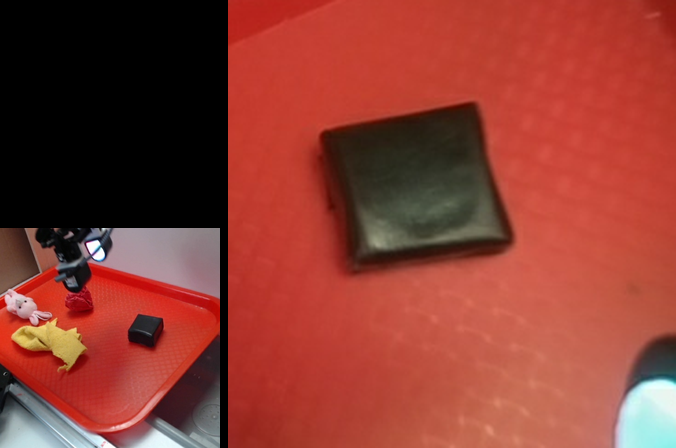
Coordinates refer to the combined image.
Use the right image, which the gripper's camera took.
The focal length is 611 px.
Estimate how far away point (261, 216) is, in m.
0.185
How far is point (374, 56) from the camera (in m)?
0.200
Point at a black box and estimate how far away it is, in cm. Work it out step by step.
Pixel: (415, 183)
Opposite edges: (333, 206), (492, 175)
Span in the image = sqrt((492 - 333)^2 + (206 - 175)^2) = 162 px
Real span ≈ 4.4 cm
Distance = focal length * real span / span in the image = 611 * 4.4 / 162 = 16.6 cm
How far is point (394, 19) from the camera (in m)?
0.203
